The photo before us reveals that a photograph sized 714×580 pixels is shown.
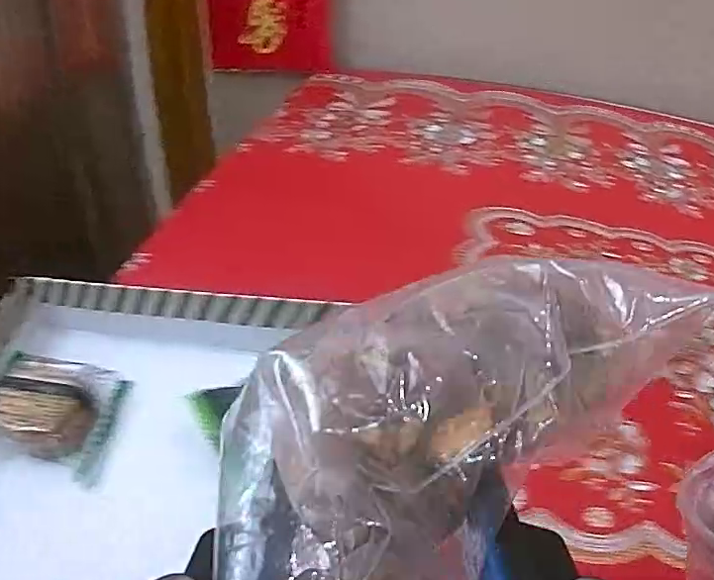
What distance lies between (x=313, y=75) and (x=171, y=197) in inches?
9.70

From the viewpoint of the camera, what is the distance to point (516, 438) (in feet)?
0.294

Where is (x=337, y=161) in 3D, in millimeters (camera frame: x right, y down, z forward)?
(-17, -107, 500)

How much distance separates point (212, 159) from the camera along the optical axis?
0.826 meters

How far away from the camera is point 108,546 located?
0.224 m

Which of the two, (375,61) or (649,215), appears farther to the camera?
(375,61)

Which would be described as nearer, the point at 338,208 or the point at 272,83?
the point at 338,208

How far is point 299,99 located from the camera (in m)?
0.625

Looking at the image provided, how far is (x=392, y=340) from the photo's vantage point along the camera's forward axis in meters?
0.096

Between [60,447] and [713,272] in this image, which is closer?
[60,447]

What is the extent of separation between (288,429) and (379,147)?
46.3cm

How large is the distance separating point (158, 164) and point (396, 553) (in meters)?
0.741

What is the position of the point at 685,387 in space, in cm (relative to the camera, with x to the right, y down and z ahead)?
(18.2, 5.2, 29.9)

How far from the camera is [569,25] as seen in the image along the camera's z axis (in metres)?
0.621

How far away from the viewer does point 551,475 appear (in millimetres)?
258

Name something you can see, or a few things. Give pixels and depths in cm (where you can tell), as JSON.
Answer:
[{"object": "dark green packet", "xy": [218, 411]}, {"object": "biscuit packet", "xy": [49, 408], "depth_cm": 25.4}]

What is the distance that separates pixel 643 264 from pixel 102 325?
1.151 ft

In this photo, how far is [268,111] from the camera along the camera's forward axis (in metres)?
0.773
